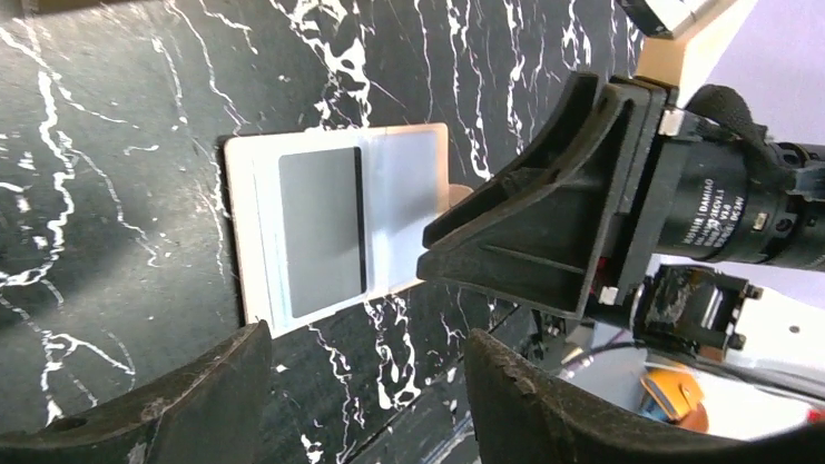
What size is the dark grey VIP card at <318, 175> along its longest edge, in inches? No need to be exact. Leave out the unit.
3
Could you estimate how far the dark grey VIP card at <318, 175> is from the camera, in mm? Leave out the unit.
249
